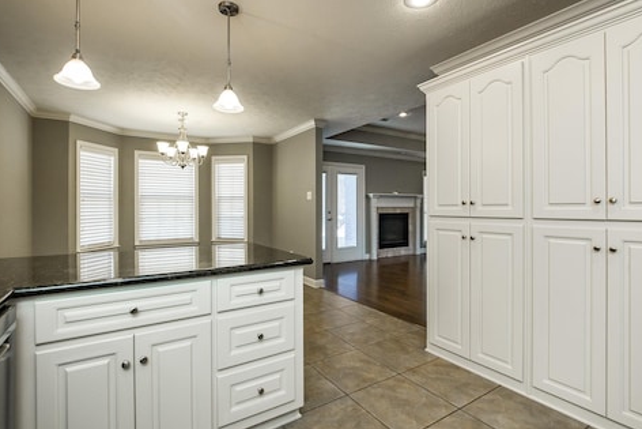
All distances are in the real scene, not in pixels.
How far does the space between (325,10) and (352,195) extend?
5108mm

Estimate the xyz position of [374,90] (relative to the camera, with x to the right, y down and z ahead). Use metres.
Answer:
(0.59, -1.37, 3.44)

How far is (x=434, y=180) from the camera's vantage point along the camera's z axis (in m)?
2.57

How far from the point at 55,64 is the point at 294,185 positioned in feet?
10.8

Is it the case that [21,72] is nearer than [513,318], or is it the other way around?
[513,318]

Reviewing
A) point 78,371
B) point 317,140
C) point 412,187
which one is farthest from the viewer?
point 412,187

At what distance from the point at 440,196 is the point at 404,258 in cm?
506

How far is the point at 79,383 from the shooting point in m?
1.31

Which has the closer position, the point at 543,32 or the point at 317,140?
the point at 543,32

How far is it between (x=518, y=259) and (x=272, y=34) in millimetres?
2298

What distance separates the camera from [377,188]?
7.34m

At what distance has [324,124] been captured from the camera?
4.77 metres

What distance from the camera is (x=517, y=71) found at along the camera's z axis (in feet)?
6.65

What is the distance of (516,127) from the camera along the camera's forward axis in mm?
2052

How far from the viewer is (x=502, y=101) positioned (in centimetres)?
211

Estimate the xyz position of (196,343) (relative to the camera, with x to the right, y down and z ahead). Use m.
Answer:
(-0.59, 0.61, 1.54)

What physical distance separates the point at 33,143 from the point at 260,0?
13.1 ft

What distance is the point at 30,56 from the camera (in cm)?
262

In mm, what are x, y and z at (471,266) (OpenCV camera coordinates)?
(1094, 367, 2343)

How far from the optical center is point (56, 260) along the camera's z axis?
1.77m

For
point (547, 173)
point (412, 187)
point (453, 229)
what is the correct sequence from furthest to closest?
point (412, 187) > point (453, 229) > point (547, 173)

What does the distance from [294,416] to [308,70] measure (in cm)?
270
